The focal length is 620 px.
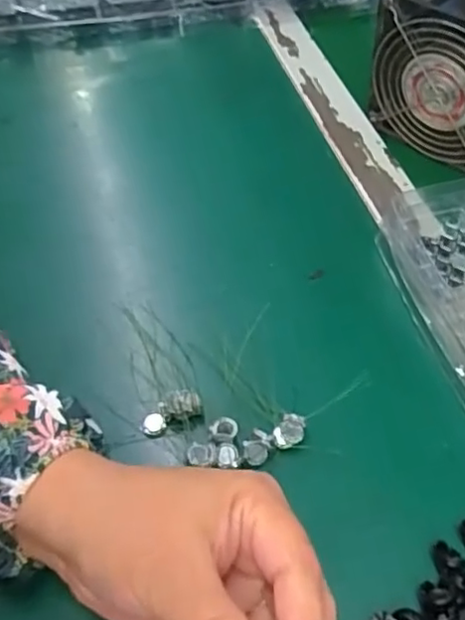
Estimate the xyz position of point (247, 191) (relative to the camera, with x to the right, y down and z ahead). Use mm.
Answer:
(12, -91, 467)

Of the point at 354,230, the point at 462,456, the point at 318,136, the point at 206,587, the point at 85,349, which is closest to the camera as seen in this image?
the point at 206,587

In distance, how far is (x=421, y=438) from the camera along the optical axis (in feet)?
1.070

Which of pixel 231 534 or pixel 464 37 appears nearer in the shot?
pixel 231 534

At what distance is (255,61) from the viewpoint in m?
0.557

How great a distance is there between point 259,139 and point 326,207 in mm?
98

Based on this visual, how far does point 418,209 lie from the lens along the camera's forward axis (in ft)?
1.298

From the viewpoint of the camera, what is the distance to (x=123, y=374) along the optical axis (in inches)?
14.45

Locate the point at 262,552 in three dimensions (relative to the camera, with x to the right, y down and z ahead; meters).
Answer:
(0.011, 0.083, 0.222)

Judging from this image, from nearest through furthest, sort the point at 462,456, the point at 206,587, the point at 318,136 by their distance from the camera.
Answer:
the point at 206,587 < the point at 462,456 < the point at 318,136

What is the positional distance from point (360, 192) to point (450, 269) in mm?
98

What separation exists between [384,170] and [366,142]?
0.031m

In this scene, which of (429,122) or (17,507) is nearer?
(17,507)

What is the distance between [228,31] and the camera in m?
0.582

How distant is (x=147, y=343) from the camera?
377 millimetres

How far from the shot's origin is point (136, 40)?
0.577 metres

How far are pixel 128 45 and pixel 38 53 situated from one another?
0.083 meters

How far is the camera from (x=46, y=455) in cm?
26.4

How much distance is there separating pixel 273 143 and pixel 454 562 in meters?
0.329

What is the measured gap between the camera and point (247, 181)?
1.548 feet

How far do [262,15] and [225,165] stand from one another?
203mm

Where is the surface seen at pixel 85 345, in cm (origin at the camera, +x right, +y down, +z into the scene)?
(-8.7, 2.0, 38.4)
